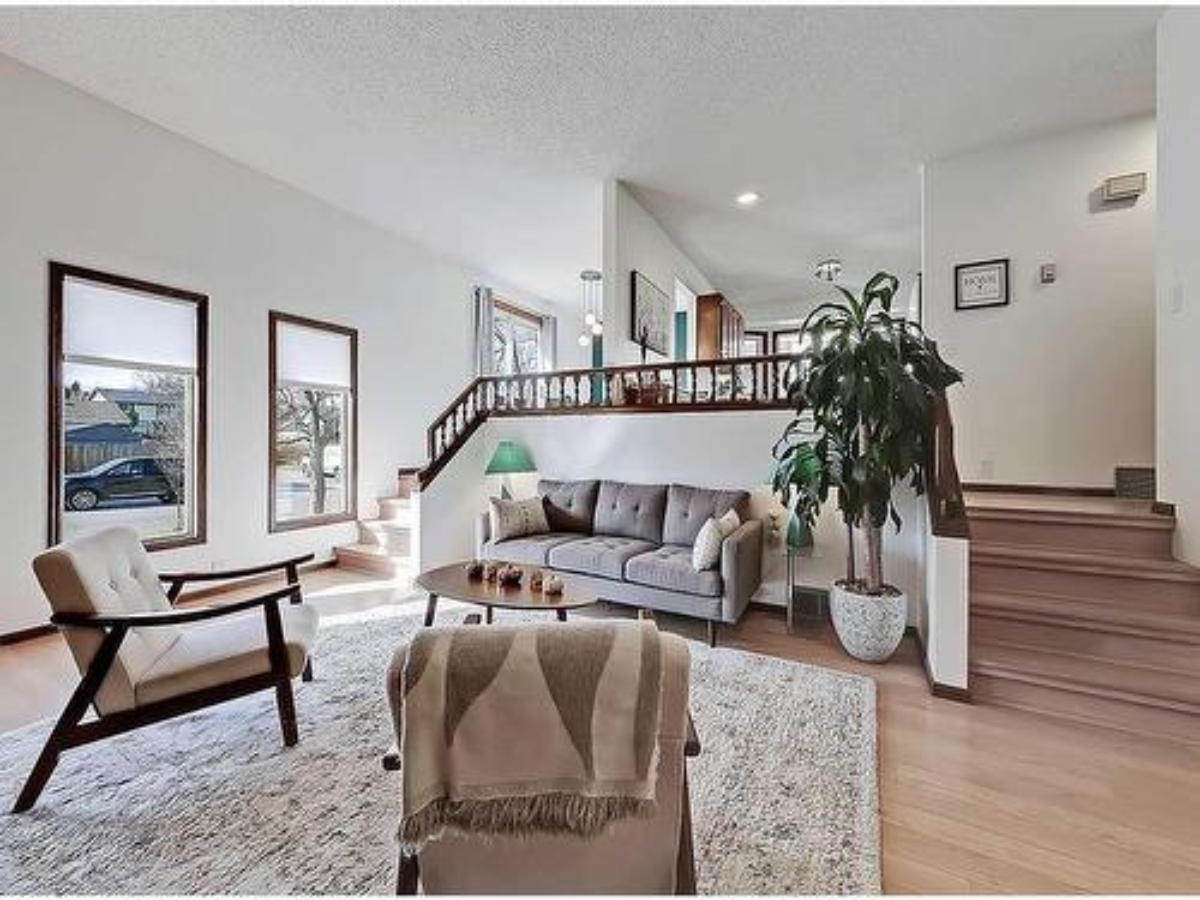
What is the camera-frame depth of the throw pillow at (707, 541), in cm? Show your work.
Edges: (713, 517), (701, 571)
Actual size across the view ≈ 34.0 cm
Size in the image = √((713 − 701)² + (571 − 517)²) = 55 px
Focal length ≈ 550 px
Distance = focal length × actual size ÷ size in the image = 550 × 34.0 ÷ 55 = 340.0 cm
